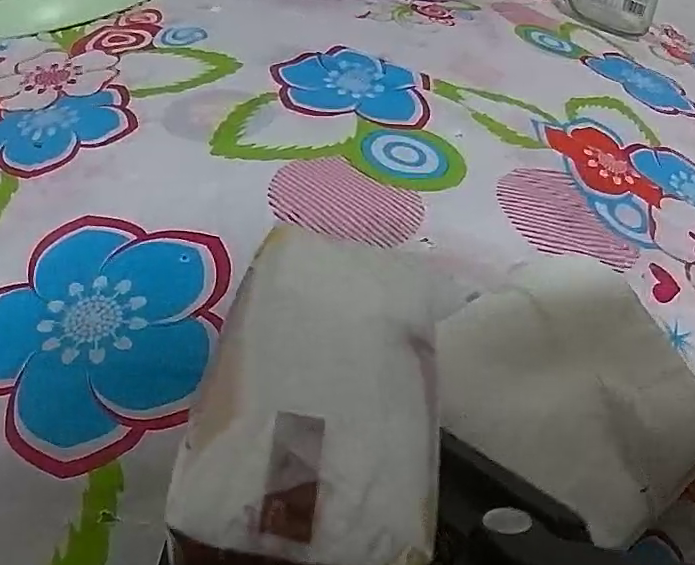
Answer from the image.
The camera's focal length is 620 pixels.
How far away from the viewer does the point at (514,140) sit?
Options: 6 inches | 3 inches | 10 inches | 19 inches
10 inches

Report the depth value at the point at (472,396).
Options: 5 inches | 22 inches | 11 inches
5 inches

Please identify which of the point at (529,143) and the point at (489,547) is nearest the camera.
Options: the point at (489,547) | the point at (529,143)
the point at (489,547)

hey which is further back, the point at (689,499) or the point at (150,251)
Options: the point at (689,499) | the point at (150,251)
the point at (150,251)

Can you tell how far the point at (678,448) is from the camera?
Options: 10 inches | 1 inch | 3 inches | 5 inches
5 inches

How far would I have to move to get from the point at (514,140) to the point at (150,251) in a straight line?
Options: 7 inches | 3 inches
7 inches

